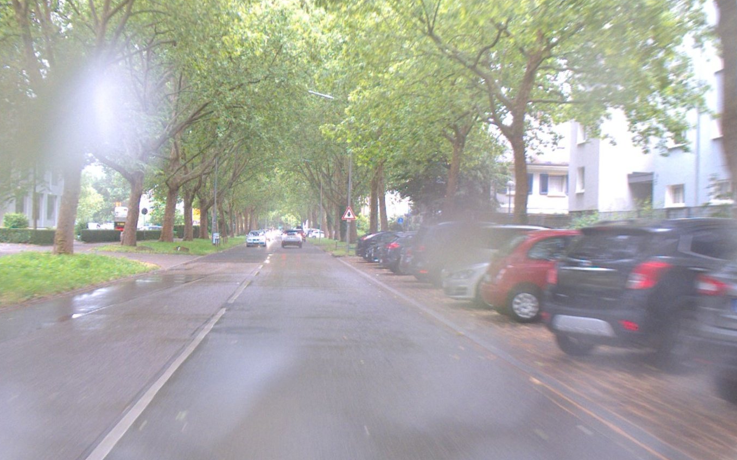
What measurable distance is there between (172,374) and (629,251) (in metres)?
5.22

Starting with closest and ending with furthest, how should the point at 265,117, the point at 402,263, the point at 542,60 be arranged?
the point at 402,263 < the point at 542,60 < the point at 265,117

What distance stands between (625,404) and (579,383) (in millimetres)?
1011

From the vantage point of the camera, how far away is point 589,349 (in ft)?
35.7

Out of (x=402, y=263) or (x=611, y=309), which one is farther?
(x=402, y=263)

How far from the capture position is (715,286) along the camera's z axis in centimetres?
756

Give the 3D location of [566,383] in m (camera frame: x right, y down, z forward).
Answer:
(2.02, 1.50, 9.09)

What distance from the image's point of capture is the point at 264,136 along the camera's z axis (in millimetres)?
48845

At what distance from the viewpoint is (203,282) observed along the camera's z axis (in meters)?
27.0

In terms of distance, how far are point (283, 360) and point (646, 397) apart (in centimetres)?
439

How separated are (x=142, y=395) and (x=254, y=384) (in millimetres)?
1171

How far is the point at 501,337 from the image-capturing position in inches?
517

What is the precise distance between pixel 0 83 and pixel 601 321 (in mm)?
32859

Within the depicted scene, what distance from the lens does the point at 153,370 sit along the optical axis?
9.91 m

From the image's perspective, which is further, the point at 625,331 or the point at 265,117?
the point at 265,117

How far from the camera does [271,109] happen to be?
47.1 metres

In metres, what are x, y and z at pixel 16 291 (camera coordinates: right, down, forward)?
(-7.88, 1.32, 19.27)

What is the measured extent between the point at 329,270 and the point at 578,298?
136ft

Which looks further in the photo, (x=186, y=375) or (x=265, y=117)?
(x=265, y=117)

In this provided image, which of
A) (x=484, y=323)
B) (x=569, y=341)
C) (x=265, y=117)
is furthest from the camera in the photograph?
(x=265, y=117)

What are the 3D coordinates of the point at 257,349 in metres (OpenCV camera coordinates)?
(-1.47, 1.51, 11.57)

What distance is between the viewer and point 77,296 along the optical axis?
21.2 meters

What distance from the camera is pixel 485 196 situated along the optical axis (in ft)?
208
